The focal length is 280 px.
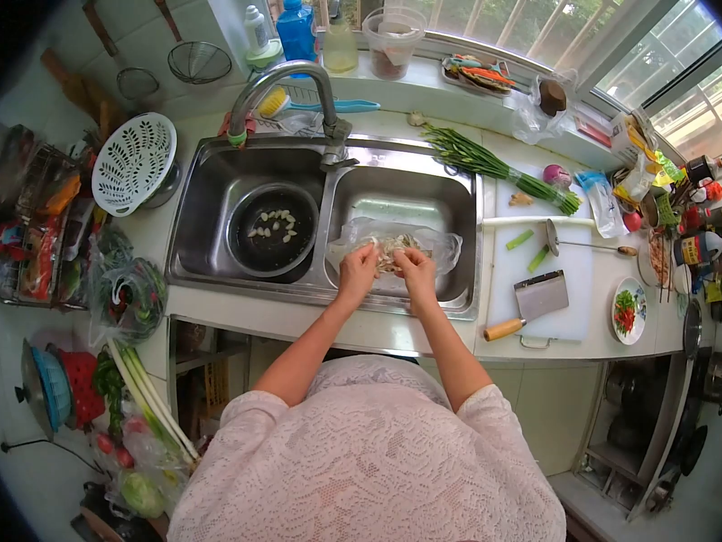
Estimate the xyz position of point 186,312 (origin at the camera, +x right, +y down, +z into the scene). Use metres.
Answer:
(-0.444, 0.098, 0.597)

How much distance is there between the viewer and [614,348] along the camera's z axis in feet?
1.712

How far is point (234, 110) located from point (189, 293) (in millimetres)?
472

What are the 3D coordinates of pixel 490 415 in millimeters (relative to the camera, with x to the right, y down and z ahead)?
(178, 200, 317)

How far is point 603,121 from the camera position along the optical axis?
48.6 cm

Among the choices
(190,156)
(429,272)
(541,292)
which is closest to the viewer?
(429,272)

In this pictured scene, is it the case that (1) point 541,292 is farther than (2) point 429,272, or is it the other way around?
(1) point 541,292

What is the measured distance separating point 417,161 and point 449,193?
124mm

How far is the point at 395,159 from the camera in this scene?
0.656 m

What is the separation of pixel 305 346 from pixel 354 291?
11.7 cm

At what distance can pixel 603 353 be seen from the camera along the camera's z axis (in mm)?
521

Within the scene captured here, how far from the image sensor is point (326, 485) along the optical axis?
186 millimetres

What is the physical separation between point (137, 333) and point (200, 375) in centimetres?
65.9

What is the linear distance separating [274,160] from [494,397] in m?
0.846

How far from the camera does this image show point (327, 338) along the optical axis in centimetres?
42.3

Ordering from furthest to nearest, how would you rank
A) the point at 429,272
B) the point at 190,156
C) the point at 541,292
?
the point at 190,156
the point at 541,292
the point at 429,272

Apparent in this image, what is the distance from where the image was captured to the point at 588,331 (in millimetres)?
541

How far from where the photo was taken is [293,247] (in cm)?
77.8

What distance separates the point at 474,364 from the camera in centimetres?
39.7

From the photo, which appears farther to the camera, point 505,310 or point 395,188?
point 395,188

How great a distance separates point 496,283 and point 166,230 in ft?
2.803

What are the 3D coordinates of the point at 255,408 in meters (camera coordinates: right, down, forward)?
(-0.133, 0.166, 0.293)
